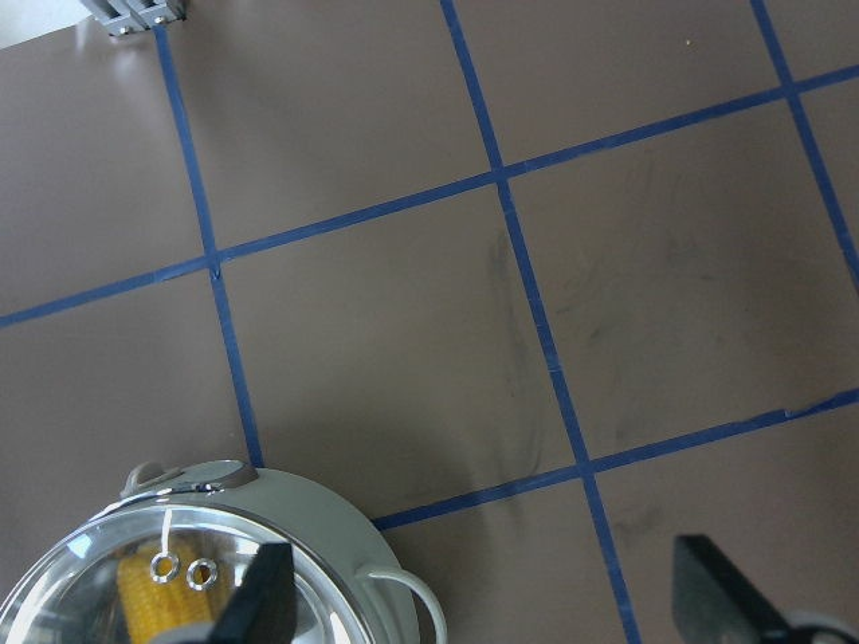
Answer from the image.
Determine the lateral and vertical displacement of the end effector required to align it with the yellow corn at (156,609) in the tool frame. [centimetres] 19.2 left, 15.0 down
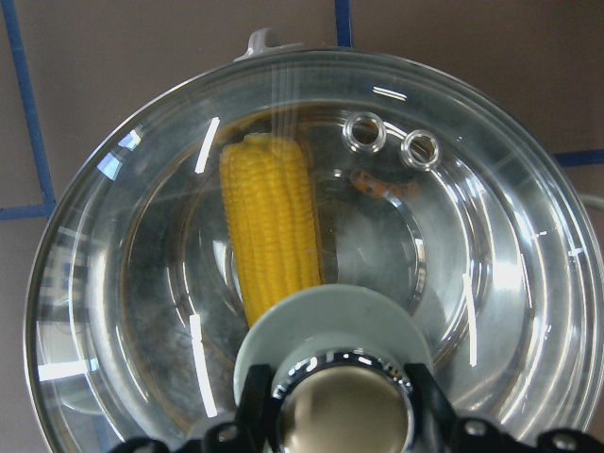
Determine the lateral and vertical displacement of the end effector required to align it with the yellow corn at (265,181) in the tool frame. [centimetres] 3.2 left, 7.6 up
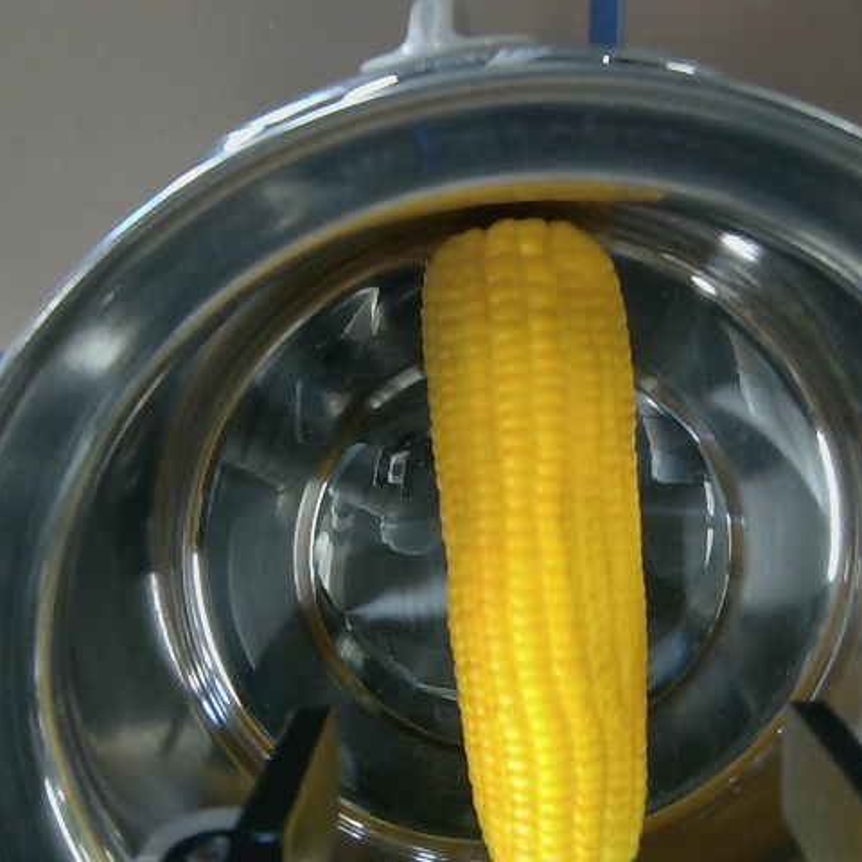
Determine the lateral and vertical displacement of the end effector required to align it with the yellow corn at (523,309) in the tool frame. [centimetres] 0.5 left, 8.2 up
